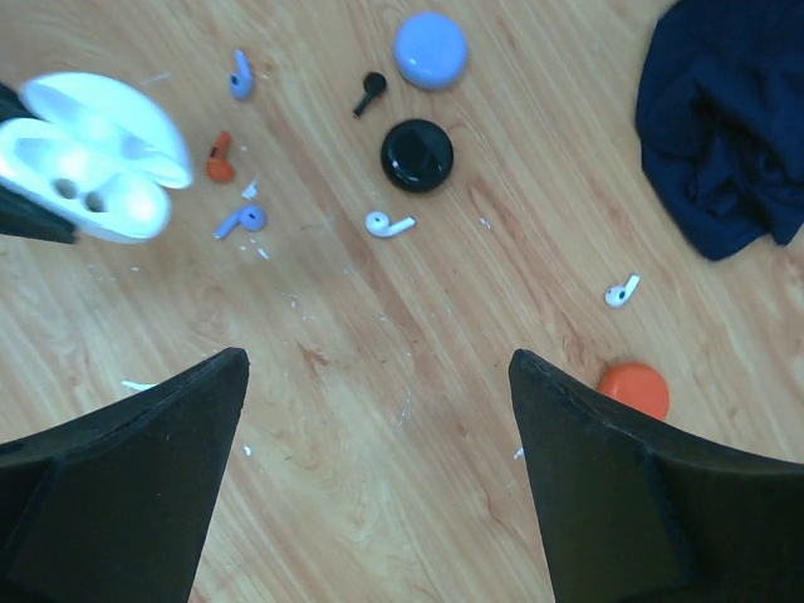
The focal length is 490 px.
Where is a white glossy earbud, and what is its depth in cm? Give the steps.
Position in the image: (378, 222)
Edges: (366, 222), (407, 228)
Span in the image = sqrt((407 - 366)^2 + (228 - 222)^2) = 41 px
Actual span: about 2.8 cm
Depth = focal length * actual span / span in the image = 490 * 2.8 / 41 = 33.5 cm
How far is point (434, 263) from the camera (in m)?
0.33
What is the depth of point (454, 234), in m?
0.34
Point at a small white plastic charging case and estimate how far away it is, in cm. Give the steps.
Position in the image: (93, 162)
Edges: (60, 214), (133, 88)
Span in the image = sqrt((133 - 60)^2 + (214 - 88)^2) = 146 px
Actual span: about 4.4 cm
Depth = focal length * actual span / span in the image = 490 * 4.4 / 146 = 14.8 cm
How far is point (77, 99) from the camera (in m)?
0.13
